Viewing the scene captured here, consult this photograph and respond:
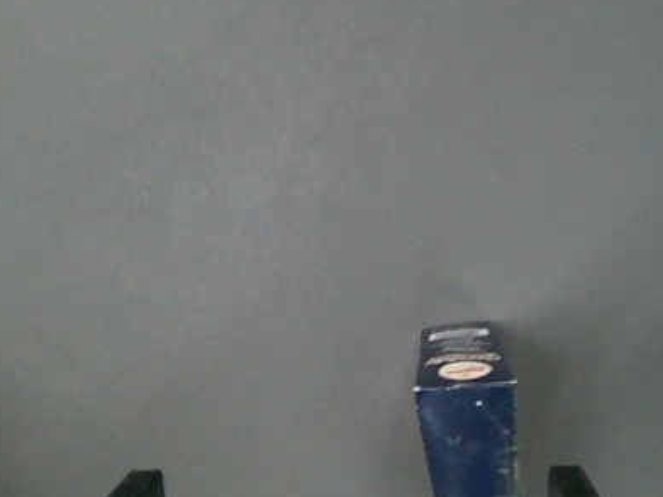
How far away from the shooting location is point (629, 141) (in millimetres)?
415

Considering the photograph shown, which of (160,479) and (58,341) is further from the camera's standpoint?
(58,341)

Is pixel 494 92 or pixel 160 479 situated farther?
pixel 494 92

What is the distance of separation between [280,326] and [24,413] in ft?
0.70

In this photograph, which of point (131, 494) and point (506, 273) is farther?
point (506, 273)

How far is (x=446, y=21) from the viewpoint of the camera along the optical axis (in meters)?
0.43

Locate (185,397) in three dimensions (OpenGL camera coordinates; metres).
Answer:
(-0.105, -0.109, -0.492)

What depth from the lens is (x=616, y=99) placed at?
1.359 ft

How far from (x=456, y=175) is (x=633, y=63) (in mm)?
135

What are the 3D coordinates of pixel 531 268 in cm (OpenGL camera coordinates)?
(13.6, -1.4, -43.5)

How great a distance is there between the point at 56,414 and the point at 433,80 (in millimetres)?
372

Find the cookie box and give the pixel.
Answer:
(472, 496)

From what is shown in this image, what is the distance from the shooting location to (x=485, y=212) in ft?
1.44

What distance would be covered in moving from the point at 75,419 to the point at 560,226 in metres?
0.38

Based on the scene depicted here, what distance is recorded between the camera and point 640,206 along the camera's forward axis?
16.41 inches

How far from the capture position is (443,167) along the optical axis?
440mm

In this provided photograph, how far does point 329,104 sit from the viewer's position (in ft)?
1.47

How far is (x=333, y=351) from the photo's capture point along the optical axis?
46.6 cm
